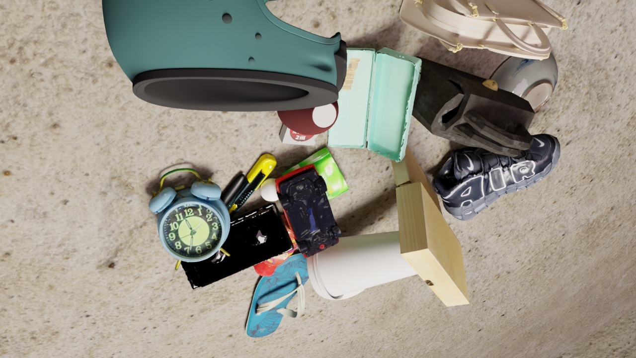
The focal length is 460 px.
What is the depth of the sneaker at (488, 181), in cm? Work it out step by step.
Opposite edges: (441, 199), (556, 137)
True size across the line of sight ≈ 25.3 cm
Size in the image = √((556 - 441)² + (199 - 137)²) = 131 px
Depth = focal length × true size / size in the image = 460 × 25.3 / 131 = 88.8 cm
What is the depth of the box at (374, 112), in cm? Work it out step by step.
Opposite edges: (386, 47), (363, 148)
True size across the line of sight ≈ 16.4 cm
Size in the image = √((386 - 363)² + (148 - 47)²) = 104 px
Depth = focal length × true size / size in the image = 460 × 16.4 / 104 = 72.5 cm
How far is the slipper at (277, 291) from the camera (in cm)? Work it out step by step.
Opposite edges: (291, 256), (264, 336)
True size across the line of sight ≈ 18.7 cm
Size in the image = √((291 - 264)² + (336 - 256)²) = 84 px
Depth = focal length × true size / size in the image = 460 × 18.7 / 84 = 102.4 cm
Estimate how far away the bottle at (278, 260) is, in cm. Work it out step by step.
Opposite edges: (287, 218), (257, 273)
True size across the line of sight ≈ 12.2 cm
Size in the image = √((287 - 257)² + (273 - 218)²) = 63 px
Depth = focal length × true size / size in the image = 460 × 12.2 / 63 = 89.1 cm
